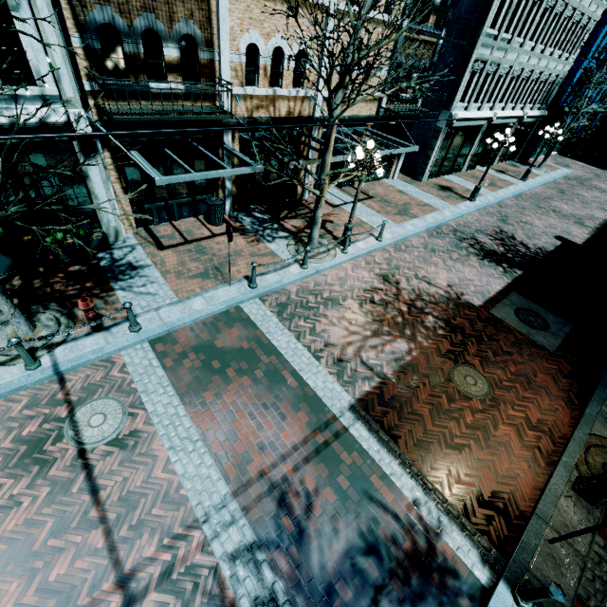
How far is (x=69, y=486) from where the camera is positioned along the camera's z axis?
16.6 ft

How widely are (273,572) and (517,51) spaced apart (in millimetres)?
24872

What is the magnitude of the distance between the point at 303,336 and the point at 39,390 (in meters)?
5.78

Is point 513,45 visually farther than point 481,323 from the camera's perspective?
Yes

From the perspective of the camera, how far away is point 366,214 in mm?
14047

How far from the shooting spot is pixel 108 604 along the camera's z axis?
413 cm

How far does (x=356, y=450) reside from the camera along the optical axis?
6121 mm

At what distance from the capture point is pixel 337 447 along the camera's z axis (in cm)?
612

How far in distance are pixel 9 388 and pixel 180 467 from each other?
3796 mm

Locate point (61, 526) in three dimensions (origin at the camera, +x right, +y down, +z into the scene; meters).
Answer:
(-3.72, 3.43, 4.66)

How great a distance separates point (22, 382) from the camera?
6047 mm

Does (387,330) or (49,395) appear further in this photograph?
(387,330)

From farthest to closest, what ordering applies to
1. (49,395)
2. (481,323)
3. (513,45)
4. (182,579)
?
(513,45) > (481,323) > (49,395) > (182,579)

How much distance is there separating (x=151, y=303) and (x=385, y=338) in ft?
21.3

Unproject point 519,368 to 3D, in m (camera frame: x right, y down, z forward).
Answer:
(5.99, 1.80, 8.43)

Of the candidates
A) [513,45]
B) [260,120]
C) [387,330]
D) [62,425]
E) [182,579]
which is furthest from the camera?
[513,45]

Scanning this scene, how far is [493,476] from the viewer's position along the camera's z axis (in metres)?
6.14

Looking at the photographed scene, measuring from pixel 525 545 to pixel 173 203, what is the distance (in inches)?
503

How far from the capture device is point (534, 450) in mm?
6691

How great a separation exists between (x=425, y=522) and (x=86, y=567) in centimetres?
537

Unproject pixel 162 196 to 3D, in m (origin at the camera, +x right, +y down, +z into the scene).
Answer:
(-4.94, -3.74, 10.64)

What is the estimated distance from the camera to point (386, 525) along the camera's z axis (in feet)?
17.2

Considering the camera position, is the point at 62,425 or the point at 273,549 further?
the point at 62,425
